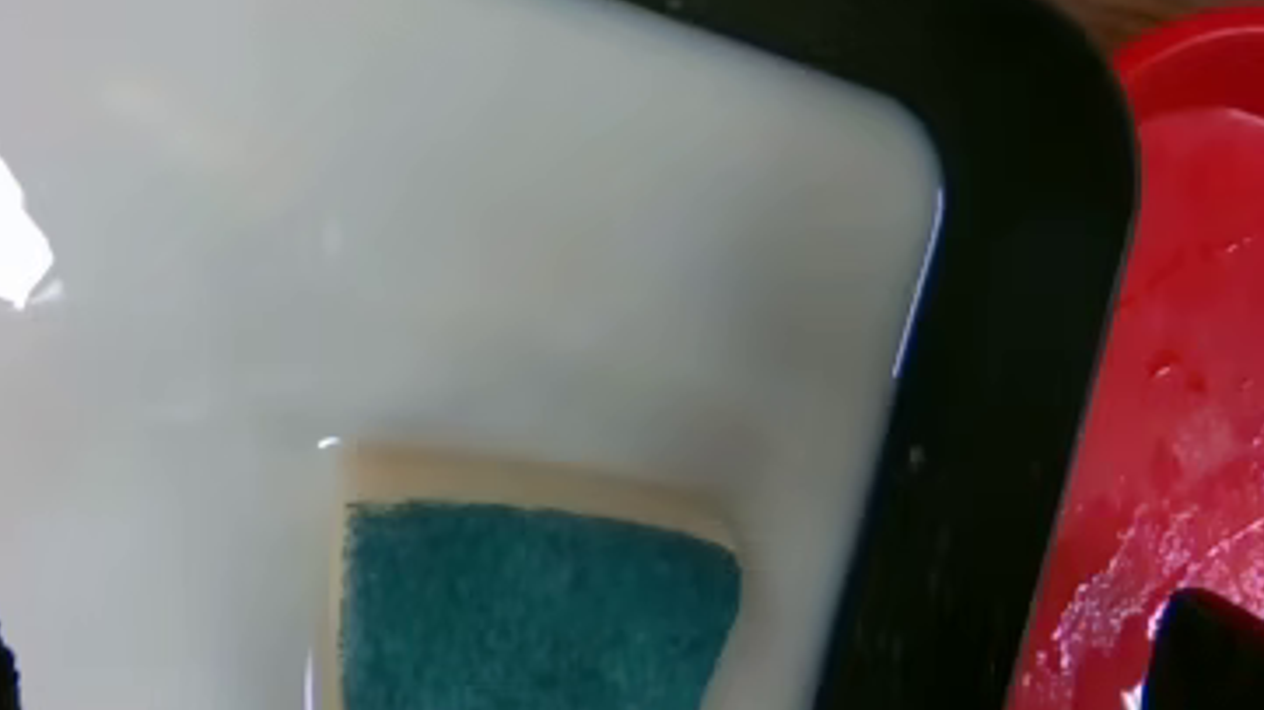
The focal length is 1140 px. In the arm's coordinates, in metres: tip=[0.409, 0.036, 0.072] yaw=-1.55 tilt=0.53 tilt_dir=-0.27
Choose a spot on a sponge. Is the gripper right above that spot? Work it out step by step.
Sponge: at (537, 578)
Spot straight below the gripper: (510, 537)
Offset right in the picture ≈ 0.003 m
Offset up in the picture ≈ -0.005 m
Picture right, in the arm's axes = (cos(yaw), sin(yaw)) = (cos(-1.55), sin(-1.55)) = (0.021, -1.000)
Picture up, in the arm's axes = (-sin(yaw), cos(yaw)) = (1.000, 0.021)
Move = offset right × picture right + offset up × picture up = 0.003 × (0.021, -1.000) + (-0.005) × (1.000, 0.021) = (-0.005, -0.003) m
Target = tip + move = (0.409, 0.036) + (-0.005, -0.003) = (0.404, 0.033) m
Distance to move = √((-0.005)² + (-0.003)²) = 0.006 m
Lined up (within 0.02 m)? 0.006 < 0.02, so yes
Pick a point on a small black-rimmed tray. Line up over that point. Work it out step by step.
Small black-rimmed tray: at (288, 36)
Spot straight below the gripper: (510, 537)
Offset right in the picture ≈ -0.032 m
Offset up in the picture ≈ 0.070 m
Picture right, in the arm's axes = (cos(yaw), sin(yaw)) = (cos(-1.55), sin(-1.55)) = (0.021, -1.000)
Picture up, in the arm's axes = (-sin(yaw), cos(yaw)) = (1.000, 0.021)
Move = offset right × picture right + offset up × picture up = -0.032 × (0.021, -1.000) + 0.070 × (1.000, 0.021) = (0.069, 0.033) m
Target = tip + move = (0.409, 0.036) + (0.069, 0.033) = (0.478, 0.069) m
Distance to move = √(0.069² + 0.033²) = 0.076 m
Lined up to begin with (within 0.02 m)? 0.076 ≥ 0.02, so no
